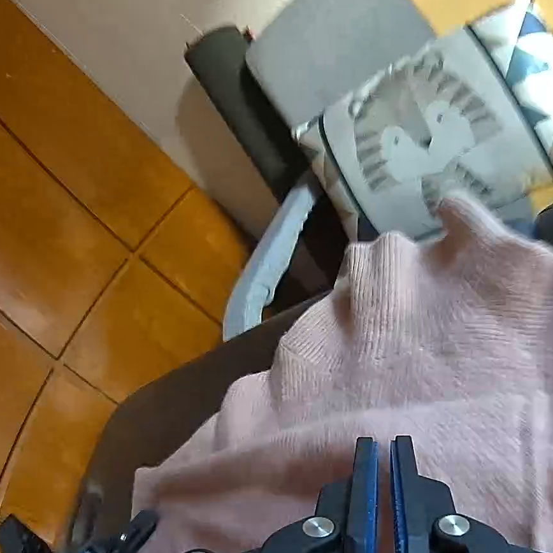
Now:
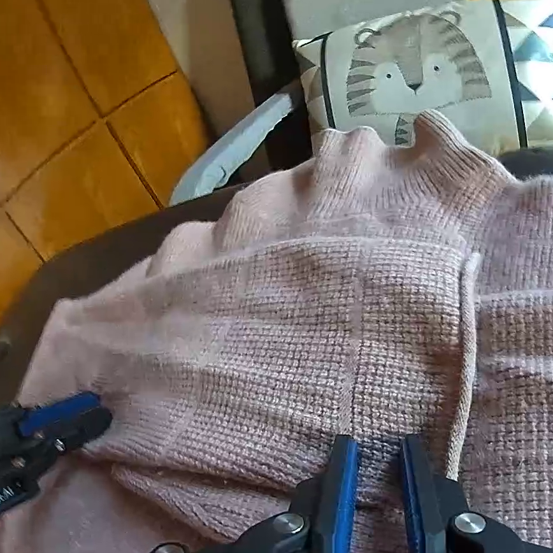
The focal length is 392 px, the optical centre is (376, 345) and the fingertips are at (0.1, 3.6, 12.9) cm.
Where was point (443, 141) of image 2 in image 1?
[475, 235]
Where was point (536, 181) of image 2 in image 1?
out of view
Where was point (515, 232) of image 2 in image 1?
out of view
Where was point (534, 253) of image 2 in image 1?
out of view
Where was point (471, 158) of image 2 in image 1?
[510, 251]
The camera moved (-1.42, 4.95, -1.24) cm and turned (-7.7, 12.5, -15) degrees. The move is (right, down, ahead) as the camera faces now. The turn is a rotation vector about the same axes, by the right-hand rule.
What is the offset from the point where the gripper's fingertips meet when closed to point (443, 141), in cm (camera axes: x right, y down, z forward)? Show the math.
In image 1: (475, 235)
Lens distortion: too large to triangulate
Estimated depth ≈ 22.2 cm
Right of the camera ≈ 4.2 cm
Down from the camera ≈ -13.0 cm
From the fingertips = (right, down, depth) - fingertips = (4.2, -13.0, 22.2) - (0.1, 3.6, 12.9) = (4.1, -16.6, 9.3) cm
Would the fingertips close on that exact spot? no
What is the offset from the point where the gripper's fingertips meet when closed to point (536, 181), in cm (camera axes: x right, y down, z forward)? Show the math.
In image 1: out of view, so can't triangulate
Estimated depth ≈ 18.9 cm
Right of the camera ≈ 8.8 cm
Down from the camera ≈ -9.0 cm
From the fingertips = (right, down, depth) - fingertips = (8.8, -9.0, 18.9) - (0.1, 3.6, 12.9) = (8.7, -12.6, 6.0) cm
Would the fingertips close on that exact spot? no
